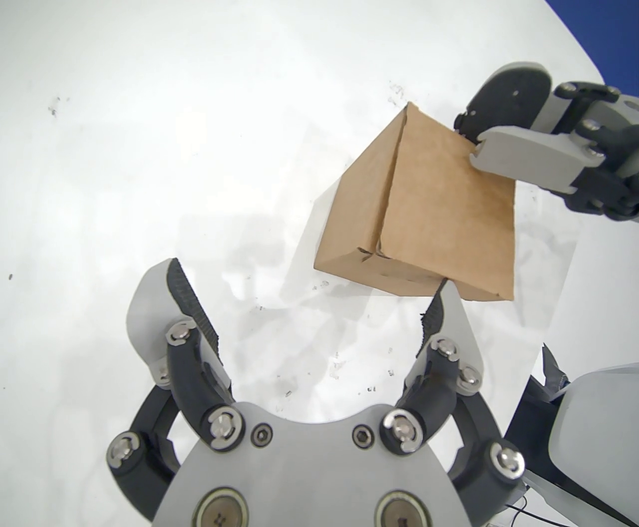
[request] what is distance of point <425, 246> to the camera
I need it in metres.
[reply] 0.108 m
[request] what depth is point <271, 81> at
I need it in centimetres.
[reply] 18.4 cm
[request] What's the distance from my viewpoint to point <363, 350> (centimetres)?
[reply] 18.7 cm
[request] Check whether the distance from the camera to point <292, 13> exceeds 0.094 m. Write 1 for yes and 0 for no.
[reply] 1
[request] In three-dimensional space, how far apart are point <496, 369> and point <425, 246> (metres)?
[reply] 0.201 m
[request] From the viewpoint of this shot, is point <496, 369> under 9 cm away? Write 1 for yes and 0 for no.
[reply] 0
